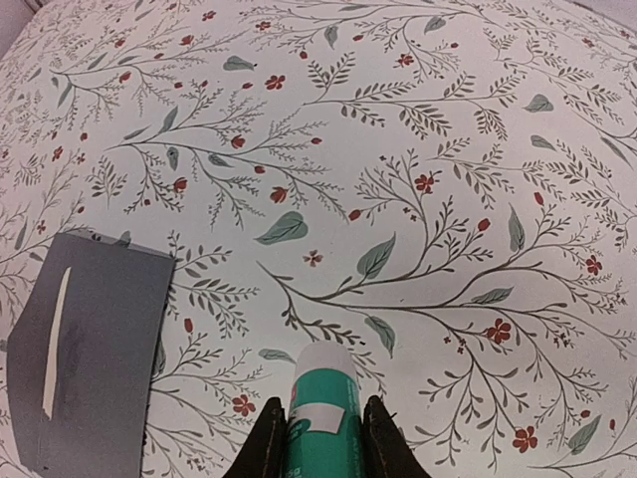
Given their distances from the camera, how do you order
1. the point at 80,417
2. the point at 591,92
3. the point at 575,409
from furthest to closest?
the point at 591,92
the point at 80,417
the point at 575,409

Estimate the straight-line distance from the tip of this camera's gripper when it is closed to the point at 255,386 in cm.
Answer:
11.2

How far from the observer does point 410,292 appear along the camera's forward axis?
196mm

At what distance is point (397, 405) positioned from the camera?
0.586 ft

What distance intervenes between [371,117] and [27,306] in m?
0.334

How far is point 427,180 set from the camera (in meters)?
0.215

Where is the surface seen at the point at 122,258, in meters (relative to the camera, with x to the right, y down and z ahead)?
(-0.142, 0.015, 0.217)

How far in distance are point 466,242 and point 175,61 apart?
0.980 feet

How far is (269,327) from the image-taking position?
0.656 feet

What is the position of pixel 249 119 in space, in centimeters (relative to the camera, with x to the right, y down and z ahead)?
(-5.3, -8.9, 24.4)

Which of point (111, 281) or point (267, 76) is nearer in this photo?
point (111, 281)

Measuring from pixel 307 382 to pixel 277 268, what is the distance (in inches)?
4.68

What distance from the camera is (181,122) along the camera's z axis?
252 millimetres

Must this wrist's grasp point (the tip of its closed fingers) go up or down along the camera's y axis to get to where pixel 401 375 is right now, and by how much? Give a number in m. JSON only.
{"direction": "down", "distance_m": 0.029}

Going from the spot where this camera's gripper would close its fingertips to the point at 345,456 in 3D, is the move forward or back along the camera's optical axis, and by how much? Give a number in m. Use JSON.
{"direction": "back", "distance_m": 0.030}

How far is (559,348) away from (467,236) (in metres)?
0.099

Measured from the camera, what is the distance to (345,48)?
256mm

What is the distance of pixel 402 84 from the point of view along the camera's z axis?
23.9cm

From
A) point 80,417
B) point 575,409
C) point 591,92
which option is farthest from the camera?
point 591,92

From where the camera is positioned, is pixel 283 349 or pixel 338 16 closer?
pixel 283 349

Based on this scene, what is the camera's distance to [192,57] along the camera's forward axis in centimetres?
27.6

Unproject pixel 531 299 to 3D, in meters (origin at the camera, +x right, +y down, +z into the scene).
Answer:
(0.135, 0.039, 0.185)

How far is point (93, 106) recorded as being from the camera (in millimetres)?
279

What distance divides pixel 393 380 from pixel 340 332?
0.141 ft

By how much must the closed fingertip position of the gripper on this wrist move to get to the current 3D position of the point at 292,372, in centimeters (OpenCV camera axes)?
(-1.8, 2.8, 9.8)

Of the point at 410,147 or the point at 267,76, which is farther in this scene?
the point at 267,76

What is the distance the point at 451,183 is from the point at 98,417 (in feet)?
0.978
